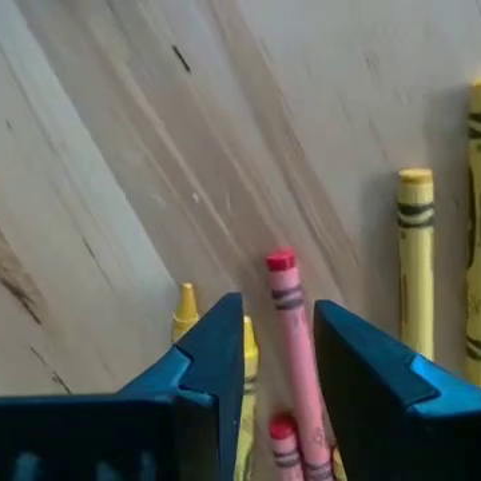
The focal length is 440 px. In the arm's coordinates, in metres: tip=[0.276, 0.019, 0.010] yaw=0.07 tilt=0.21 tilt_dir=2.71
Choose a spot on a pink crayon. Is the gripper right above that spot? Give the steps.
Pink crayon: pixel (286, 287)
Going straight down, the gripper lands at: (295, 288)
Gap right in the picture ≈ -0.002 m
Gap up in the picture ≈ 0.000 m
Picture right, in the arm's axes = (cos(yaw), sin(yaw)) = (cos(0.07), sin(0.07)) = (0.998, 0.070)
Picture up, in the arm's axes = (-sin(yaw), cos(yaw)) = (-0.070, 0.998)
Move = gap right × picture right + gap up × picture up = -0.002 × (0.998, 0.070) + 0.000 × (-0.070, 0.998) = (-0.002, 0.000) m
New position = tip + move = (0.276, 0.019) + (-0.002, 0.000) = (0.274, 0.019) m
Length of the move = √((-0.002)² + 0.000²) = 0.002 m
Lined up (within 0.02 m)? 0.002 < 0.02, so yes
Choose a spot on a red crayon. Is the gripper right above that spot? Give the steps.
Red crayon: pixel (283, 433)
Going straight down, the gripper lands at: (295, 288)
Gap right in the picture ≈ -0.002 m
Gap up in the picture ≈ -0.052 m
Picture right, in the arm's axes = (cos(yaw), sin(yaw)) = (cos(0.07), sin(0.07)) = (0.998, 0.070)
Picture up, in the arm's axes = (-sin(yaw), cos(yaw)) = (-0.070, 0.998)
Move = gap right × picture right + gap up × picture up = -0.002 × (0.998, 0.070) + (-0.052) × (-0.070, 0.998) = (0.002, -0.052) m
New position = tip + move = (0.276, 0.019) + (0.002, -0.052) = (0.278, -0.033) m
Length of the move = √(0.002² + (-0.052)²) = 0.052 m
Lined up (within 0.02 m)? 0.052 ≥ 0.02, so no
